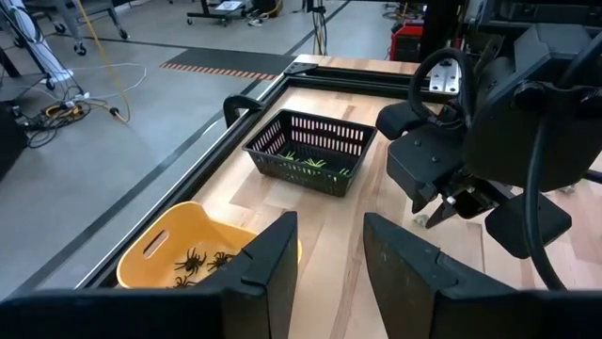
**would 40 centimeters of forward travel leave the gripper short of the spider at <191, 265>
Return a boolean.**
False

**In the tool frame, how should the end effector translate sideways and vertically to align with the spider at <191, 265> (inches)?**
Left: 5.2 inches, down: 5.9 inches

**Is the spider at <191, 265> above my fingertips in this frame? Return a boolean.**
False

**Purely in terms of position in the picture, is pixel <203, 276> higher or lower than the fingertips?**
Lower

